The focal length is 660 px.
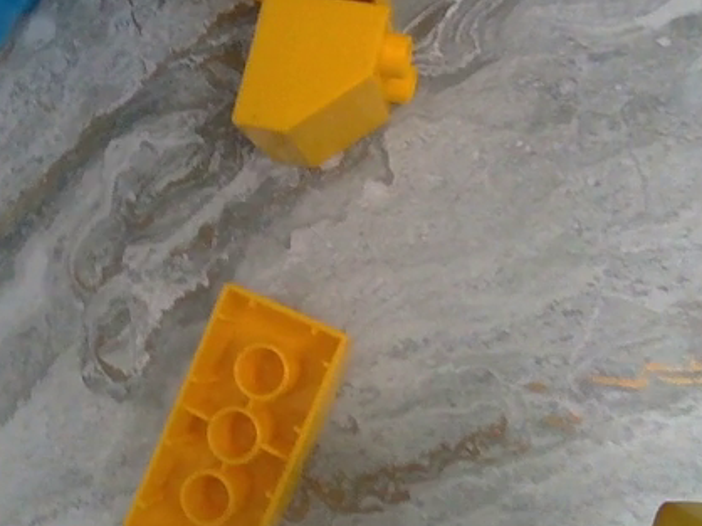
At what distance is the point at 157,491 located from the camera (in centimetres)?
15.1

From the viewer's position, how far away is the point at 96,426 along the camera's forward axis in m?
0.176

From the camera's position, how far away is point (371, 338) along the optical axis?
0.168m

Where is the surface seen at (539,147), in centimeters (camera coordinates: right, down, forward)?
(4.6, -2.8, 16.8)

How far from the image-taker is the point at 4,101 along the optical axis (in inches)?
7.65

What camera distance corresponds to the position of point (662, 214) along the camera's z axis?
16.1 centimetres

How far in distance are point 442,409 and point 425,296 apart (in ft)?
0.092

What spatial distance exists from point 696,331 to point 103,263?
15.3 cm

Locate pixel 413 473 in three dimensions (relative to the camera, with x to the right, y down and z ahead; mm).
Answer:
(15, 52, 162)

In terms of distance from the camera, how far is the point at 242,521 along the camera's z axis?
150mm

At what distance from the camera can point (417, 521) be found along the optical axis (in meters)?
0.160

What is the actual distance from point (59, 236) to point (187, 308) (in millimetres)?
46

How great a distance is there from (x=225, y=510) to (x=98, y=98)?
121 mm

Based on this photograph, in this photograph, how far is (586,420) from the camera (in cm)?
15.7

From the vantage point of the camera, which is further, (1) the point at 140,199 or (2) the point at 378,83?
(1) the point at 140,199

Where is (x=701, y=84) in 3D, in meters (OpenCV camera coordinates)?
(0.083, -0.042, 0.163)

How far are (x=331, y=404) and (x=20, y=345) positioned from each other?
93 mm

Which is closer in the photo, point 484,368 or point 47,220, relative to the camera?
point 484,368

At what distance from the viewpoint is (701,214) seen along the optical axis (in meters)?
0.160

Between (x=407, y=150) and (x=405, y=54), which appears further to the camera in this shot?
(x=407, y=150)
